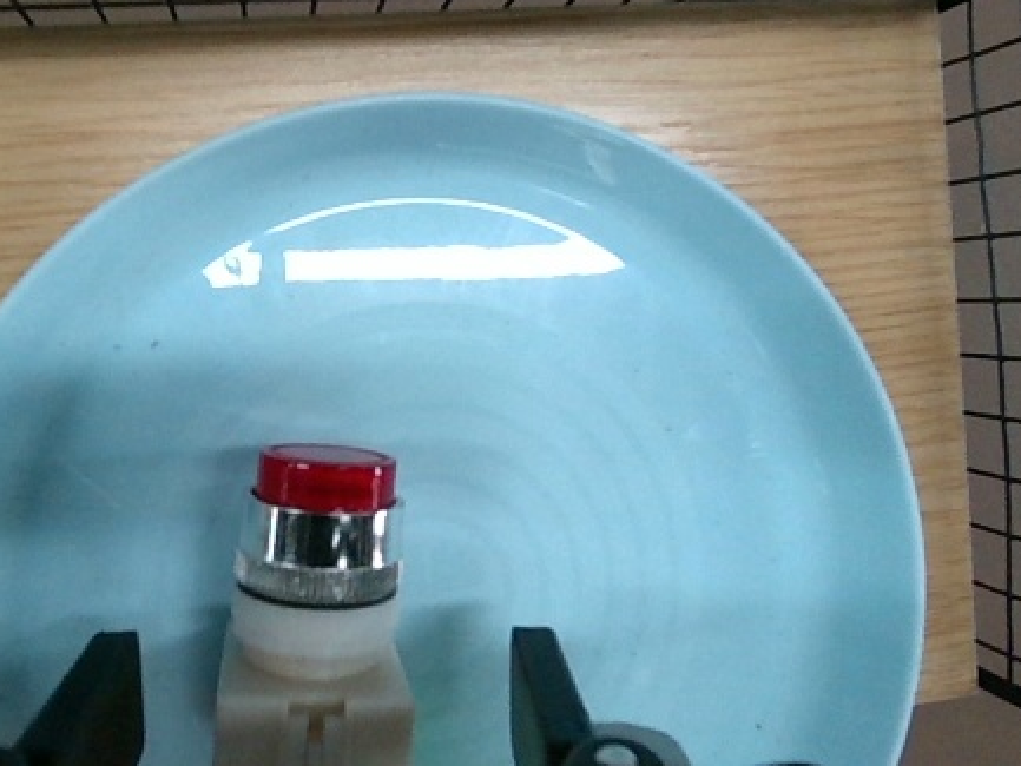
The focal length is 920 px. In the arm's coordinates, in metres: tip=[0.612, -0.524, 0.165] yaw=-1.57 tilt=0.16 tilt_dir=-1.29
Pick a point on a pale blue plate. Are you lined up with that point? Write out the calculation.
Pale blue plate: at (630, 411)
Going straight down, the gripper lands at: (327, 671)
Gap right in the picture ≈ 0.062 m
Gap up in the picture ≈ 0.043 m
Picture right, in the arm's axes = (cos(yaw), sin(yaw)) = (cos(-1.57), sin(-1.57)) = (0.001, -1.000)
Picture up, in the arm's axes = (-sin(yaw), cos(yaw)) = (1.000, 0.001)
Move = gap right * picture right + gap up * picture up = 0.062 * (0.001, -1.000) + 0.043 * (1.000, 0.001) = (0.043, -0.062) m
Goal = tip + move = (0.612, -0.524) + (0.043, -0.062) = (0.655, -0.586) m
Length of the move = sqrt(0.043^2 + (-0.062)^2) = 0.075 m
Lined up (within 0.02 m)? 0.075 >= 0.02, so no
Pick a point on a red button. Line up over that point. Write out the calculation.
Red button: at (312, 479)
Going straight down, the gripper lands at: (327, 671)
Gap right in the picture ≈ -0.004 m
Gap up in the picture ≈ 0.039 m
Picture right, in the arm's axes = (cos(yaw), sin(yaw)) = (cos(-1.57), sin(-1.57)) = (0.001, -1.000)
Picture up, in the arm's axes = (-sin(yaw), cos(yaw)) = (1.000, 0.001)
Move = gap right * picture right + gap up * picture up = -0.004 * (0.001, -1.000) + 0.039 * (1.000, 0.001) = (0.039, 0.004) m
Goal = tip + move = (0.612, -0.524) + (0.039, 0.004) = (0.651, -0.520) m
Length of the move = sqrt(0.039^2 + 0.004^2) = 0.039 m
Lined up already (within 0.02 m)? 0.039 >= 0.02, so no
